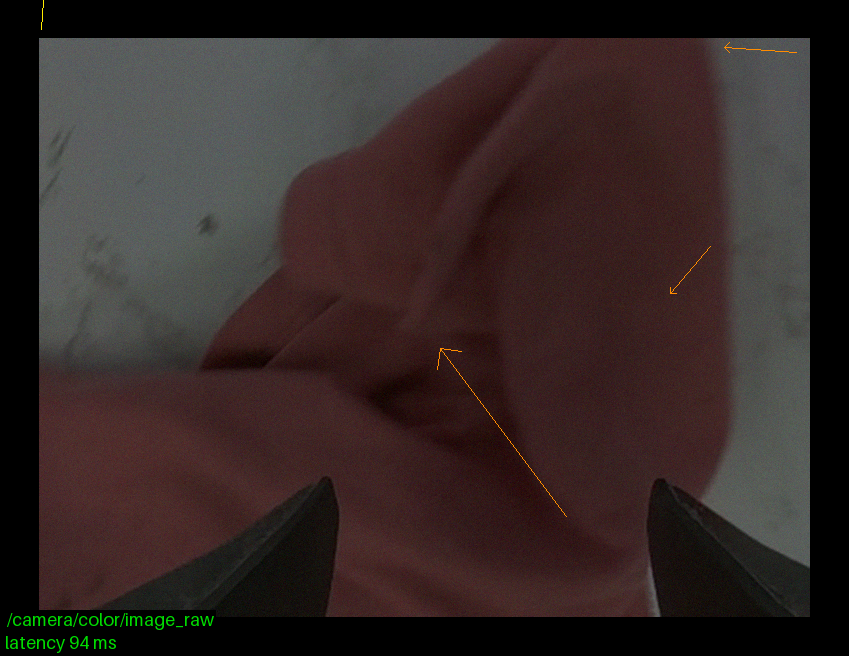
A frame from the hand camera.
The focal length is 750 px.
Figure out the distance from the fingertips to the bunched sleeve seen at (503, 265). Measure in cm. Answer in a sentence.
The fingertips are 5.9 cm from the bunched sleeve seen at (503, 265).
